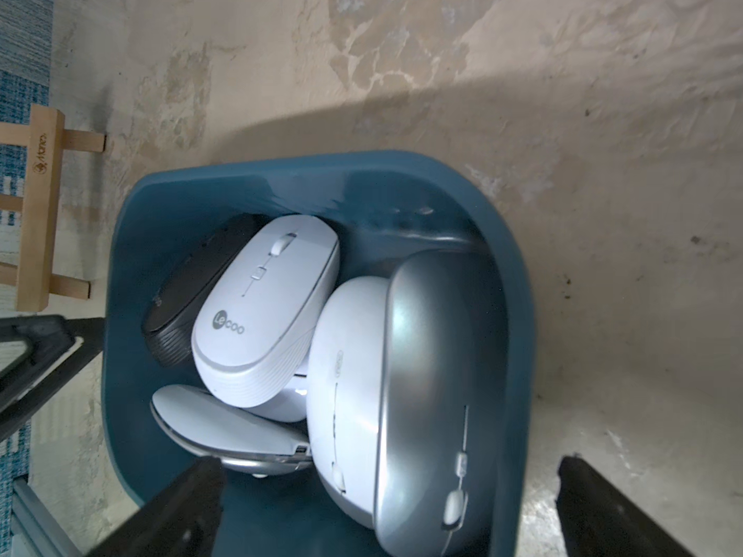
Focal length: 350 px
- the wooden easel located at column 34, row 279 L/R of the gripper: left
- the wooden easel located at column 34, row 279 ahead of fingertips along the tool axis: 25.3 cm
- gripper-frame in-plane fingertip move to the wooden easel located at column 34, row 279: left 36.2 cm, down 7.1 cm
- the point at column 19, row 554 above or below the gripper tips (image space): below
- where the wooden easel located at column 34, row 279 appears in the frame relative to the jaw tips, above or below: above
